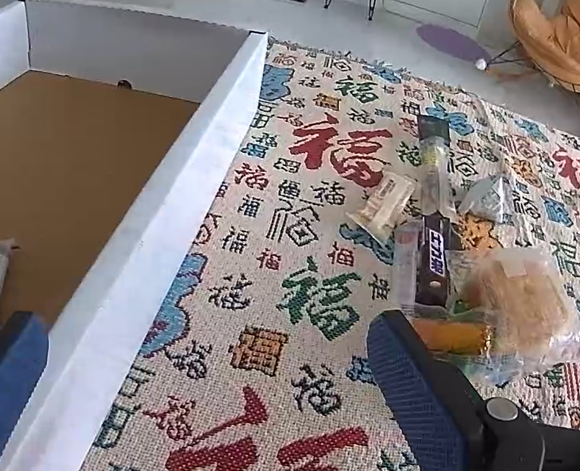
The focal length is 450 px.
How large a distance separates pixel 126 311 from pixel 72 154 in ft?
0.78

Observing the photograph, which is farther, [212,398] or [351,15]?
[351,15]

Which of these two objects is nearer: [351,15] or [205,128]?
[205,128]

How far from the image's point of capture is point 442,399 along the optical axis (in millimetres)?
81

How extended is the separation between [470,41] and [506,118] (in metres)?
2.25

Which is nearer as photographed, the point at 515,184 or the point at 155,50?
the point at 155,50

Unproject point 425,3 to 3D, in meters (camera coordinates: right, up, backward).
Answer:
(0.915, 1.412, -2.497)

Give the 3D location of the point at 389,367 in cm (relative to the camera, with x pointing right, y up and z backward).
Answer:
(2.5, -3.1, -10.3)

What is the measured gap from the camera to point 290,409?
27.6cm

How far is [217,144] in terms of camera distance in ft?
1.10

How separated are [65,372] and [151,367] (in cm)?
11.6

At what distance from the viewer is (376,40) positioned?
2163mm

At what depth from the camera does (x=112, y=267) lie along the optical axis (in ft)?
0.65

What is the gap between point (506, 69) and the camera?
7.309 ft

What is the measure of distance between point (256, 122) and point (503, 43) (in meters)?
2.71

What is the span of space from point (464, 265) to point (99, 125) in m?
0.38

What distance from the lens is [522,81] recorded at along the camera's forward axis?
7.088ft

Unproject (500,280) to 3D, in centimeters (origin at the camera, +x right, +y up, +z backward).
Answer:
(16.6, -3.7, -32.9)

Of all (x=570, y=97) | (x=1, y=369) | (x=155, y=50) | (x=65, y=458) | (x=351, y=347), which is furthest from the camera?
(x=570, y=97)

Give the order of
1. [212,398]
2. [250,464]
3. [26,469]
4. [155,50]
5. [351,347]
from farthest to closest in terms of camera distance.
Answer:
[155,50]
[351,347]
[212,398]
[250,464]
[26,469]

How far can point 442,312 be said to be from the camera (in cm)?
32.0

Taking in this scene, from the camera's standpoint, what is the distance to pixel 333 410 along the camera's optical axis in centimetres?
28.1

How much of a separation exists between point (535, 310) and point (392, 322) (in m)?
0.27
